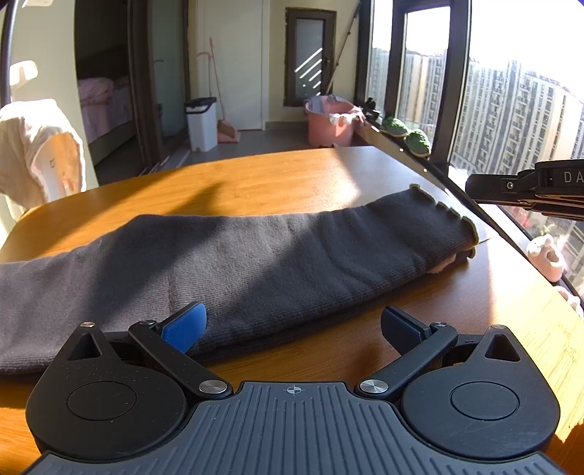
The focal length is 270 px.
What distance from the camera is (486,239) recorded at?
0.237m

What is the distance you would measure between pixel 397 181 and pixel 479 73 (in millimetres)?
1080

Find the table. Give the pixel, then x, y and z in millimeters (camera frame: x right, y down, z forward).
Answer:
(274, 183), at (-22, -67, 309)

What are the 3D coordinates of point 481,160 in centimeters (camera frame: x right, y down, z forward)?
(84.8, -36.6, 98.1)

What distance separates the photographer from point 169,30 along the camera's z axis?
1.532 meters

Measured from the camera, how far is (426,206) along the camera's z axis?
0.223 meters

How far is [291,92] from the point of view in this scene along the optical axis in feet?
7.242

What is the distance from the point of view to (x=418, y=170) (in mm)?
1257

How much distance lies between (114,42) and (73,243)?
175.3cm

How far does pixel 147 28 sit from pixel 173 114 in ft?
3.115

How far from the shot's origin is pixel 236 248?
0.194 metres

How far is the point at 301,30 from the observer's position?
72.79 inches

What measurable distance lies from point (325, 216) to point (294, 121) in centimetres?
240.1

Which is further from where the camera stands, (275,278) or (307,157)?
(307,157)

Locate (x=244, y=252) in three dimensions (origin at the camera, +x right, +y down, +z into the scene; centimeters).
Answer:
(-3.5, 0.8, 19.1)

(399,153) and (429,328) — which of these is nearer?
(429,328)

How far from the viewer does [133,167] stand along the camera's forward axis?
1.550 meters
